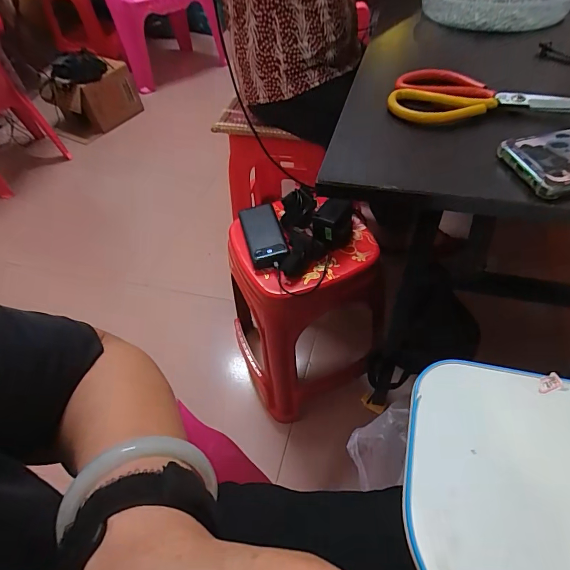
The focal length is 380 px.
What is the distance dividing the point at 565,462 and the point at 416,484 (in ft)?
0.389

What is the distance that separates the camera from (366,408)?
0.952m

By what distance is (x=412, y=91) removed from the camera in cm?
43.9

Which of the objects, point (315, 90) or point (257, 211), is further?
point (315, 90)

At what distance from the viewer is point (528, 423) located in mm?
298

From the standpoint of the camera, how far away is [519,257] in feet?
1.782

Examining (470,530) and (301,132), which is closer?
(470,530)

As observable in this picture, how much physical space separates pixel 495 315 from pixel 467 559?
0.418 metres

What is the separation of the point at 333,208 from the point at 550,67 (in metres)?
0.356

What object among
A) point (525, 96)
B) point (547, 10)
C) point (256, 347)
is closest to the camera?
point (525, 96)

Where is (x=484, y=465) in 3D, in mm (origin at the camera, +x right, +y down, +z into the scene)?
(152, 138, 278)

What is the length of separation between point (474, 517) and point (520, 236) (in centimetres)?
41.2

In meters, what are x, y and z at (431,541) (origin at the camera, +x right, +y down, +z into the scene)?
(0.101, 0.177, 0.251)

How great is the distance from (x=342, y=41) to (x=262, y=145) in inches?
11.68

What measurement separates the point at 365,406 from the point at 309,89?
762 millimetres

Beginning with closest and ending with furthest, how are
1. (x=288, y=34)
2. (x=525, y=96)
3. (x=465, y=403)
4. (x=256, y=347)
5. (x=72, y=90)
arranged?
(x=465, y=403)
(x=525, y=96)
(x=288, y=34)
(x=256, y=347)
(x=72, y=90)

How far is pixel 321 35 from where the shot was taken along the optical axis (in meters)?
0.837

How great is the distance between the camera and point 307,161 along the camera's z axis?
987mm

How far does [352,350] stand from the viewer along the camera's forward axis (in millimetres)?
1021

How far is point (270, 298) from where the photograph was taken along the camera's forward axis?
0.718 m

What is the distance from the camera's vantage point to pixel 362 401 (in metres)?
0.955

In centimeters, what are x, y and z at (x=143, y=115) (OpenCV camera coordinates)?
(-85.3, -102.1, 241.0)

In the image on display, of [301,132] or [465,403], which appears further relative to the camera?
[301,132]
